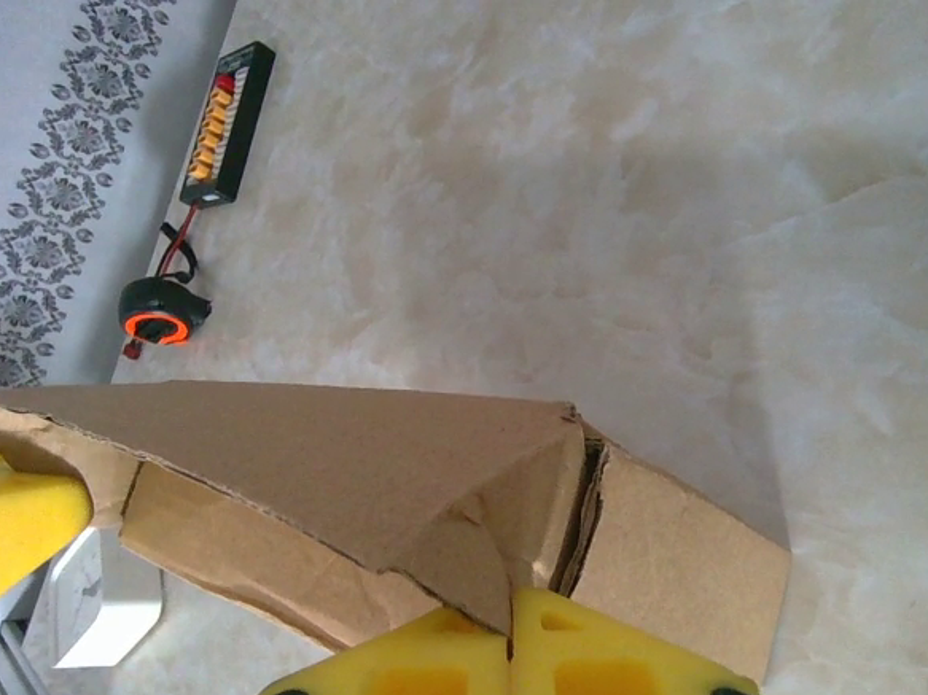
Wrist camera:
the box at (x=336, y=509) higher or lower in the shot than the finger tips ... higher
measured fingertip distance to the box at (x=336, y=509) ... 32 millimeters
